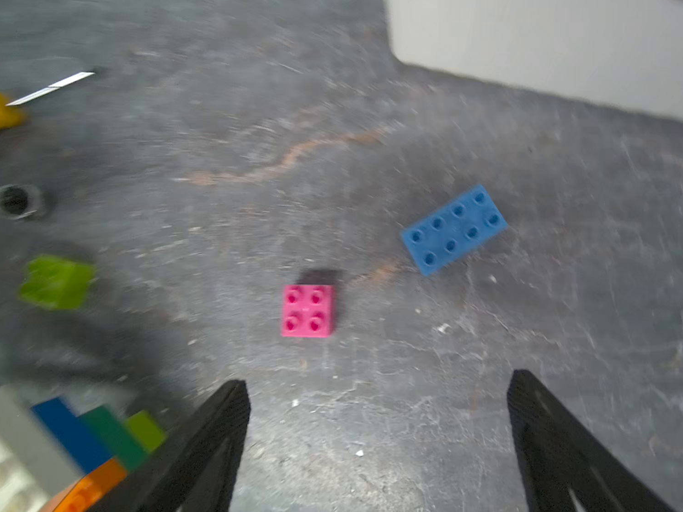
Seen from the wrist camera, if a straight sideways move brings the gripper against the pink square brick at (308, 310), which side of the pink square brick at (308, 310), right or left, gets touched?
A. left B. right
B
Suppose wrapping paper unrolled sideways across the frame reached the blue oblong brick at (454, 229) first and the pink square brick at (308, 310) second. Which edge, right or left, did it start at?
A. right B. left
A
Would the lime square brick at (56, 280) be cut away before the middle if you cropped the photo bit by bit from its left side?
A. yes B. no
A
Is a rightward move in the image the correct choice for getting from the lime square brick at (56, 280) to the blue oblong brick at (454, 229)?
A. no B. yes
B
